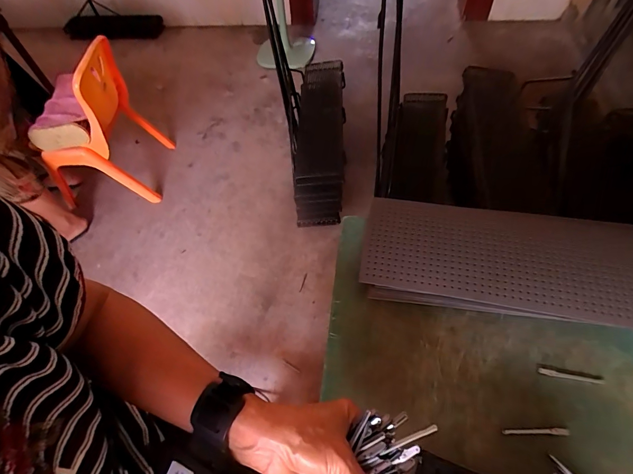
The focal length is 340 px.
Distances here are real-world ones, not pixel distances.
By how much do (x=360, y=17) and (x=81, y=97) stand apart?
1.742 meters

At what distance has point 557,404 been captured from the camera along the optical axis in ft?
1.235

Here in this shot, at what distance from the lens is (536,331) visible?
0.426 m

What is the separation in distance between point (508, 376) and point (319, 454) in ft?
0.866

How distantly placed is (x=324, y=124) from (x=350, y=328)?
944mm

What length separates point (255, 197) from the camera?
4.298 ft

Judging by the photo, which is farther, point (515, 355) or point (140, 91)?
point (140, 91)

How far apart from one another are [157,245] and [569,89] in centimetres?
129.3

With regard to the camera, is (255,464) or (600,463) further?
(600,463)

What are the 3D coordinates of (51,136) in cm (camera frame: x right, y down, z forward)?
(-81.6, -30.8, 105.8)

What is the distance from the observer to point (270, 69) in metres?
1.656

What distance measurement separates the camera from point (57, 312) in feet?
0.800

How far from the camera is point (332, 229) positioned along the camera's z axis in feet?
3.938

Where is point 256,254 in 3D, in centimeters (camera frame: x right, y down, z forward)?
(-20.5, 6.0, 117.2)

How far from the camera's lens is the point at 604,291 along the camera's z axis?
1.322ft

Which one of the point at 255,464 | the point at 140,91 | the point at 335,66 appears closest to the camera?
the point at 255,464

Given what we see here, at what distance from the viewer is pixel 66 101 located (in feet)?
3.626

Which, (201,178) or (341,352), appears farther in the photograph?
(201,178)

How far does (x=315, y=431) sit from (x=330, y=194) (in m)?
0.838

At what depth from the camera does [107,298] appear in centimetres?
32.3

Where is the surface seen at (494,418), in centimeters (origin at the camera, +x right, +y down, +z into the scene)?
(19.4, 19.8, 37.5)

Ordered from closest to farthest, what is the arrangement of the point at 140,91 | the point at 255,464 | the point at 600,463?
the point at 255,464 → the point at 600,463 → the point at 140,91

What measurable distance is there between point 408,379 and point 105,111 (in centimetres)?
117.3
